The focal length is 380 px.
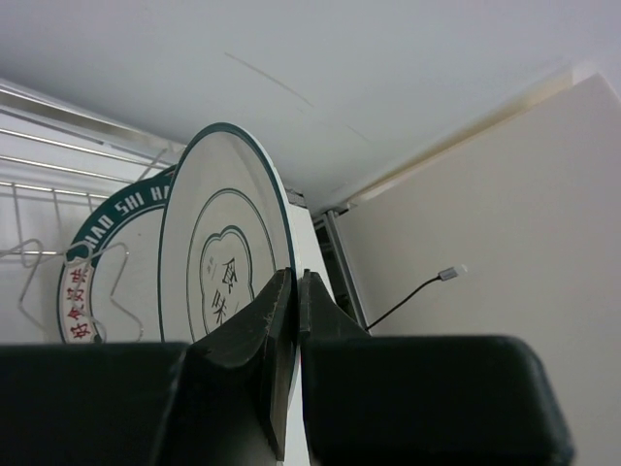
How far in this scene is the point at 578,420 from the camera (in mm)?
639

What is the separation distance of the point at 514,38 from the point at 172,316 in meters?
0.645

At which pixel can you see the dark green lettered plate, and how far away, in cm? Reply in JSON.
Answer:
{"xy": [121, 216], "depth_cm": 32.6}

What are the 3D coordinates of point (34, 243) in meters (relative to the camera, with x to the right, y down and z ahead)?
(-0.247, 0.009, 0.332)

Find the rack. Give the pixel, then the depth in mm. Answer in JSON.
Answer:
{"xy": [39, 179], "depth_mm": 360}

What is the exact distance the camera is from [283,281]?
13.2cm

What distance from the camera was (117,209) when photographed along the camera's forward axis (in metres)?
0.327

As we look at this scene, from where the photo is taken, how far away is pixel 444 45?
563mm

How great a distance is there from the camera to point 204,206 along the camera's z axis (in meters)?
0.216

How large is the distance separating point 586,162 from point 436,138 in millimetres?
278

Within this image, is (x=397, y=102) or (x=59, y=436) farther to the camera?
(x=397, y=102)

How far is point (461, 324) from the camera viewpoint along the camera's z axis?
0.769 meters

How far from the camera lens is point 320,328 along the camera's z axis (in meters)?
0.088

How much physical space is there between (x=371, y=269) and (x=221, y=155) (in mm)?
734

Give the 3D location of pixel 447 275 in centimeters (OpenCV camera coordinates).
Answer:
(25.0, 7.8, 71.0)

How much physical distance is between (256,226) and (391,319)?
0.723 m

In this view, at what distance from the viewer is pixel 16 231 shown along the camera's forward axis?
324 mm

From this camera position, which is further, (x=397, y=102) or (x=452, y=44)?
(x=397, y=102)
